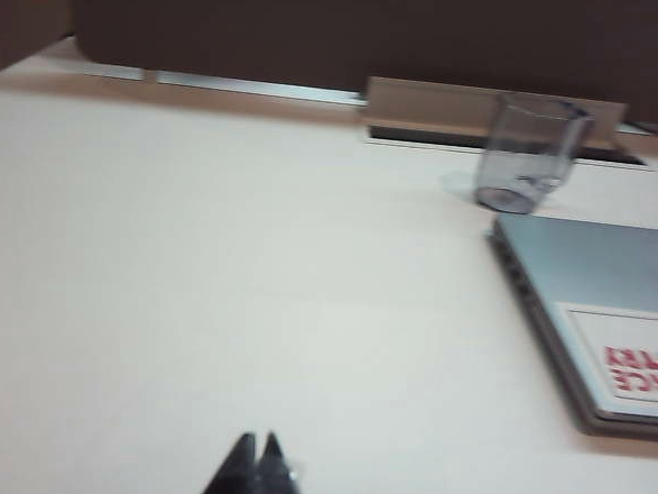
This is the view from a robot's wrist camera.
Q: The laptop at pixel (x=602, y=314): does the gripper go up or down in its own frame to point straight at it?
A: down
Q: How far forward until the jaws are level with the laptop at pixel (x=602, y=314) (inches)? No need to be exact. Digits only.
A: 9
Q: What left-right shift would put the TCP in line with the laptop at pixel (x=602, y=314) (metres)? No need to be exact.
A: right: 0.21
